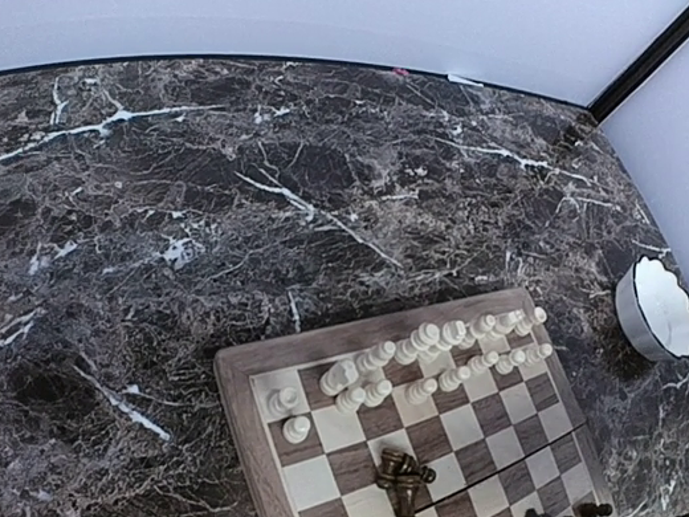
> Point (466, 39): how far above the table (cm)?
About 5.1 centimetres
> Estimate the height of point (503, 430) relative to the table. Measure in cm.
About 2.6 centimetres
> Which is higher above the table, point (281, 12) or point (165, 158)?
Point (281, 12)
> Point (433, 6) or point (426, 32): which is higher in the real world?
Point (433, 6)
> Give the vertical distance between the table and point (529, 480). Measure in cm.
About 2.6 centimetres
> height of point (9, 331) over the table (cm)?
About 0.0 centimetres
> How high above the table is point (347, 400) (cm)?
About 4.2 centimetres
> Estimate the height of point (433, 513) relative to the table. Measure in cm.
About 2.6 centimetres
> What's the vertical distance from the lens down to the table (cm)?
About 31.7 centimetres
